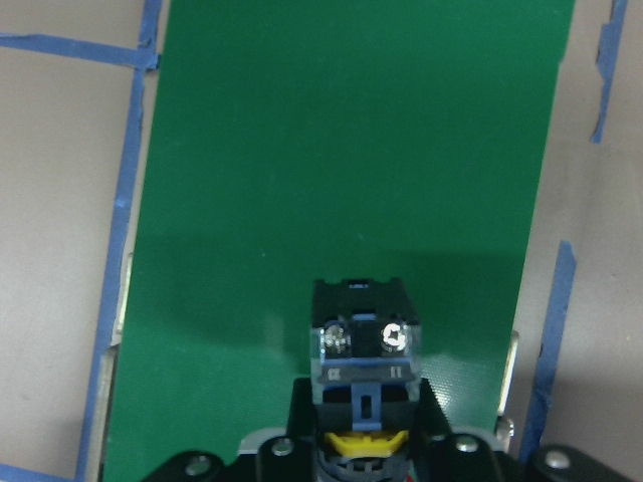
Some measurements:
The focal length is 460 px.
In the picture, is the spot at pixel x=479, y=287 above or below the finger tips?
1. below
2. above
2
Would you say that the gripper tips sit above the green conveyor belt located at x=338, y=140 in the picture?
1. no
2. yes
1
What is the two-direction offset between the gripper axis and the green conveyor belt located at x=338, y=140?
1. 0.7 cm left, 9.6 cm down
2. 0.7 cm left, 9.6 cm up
2
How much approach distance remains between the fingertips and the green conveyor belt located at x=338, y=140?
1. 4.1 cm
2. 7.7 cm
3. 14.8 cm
1
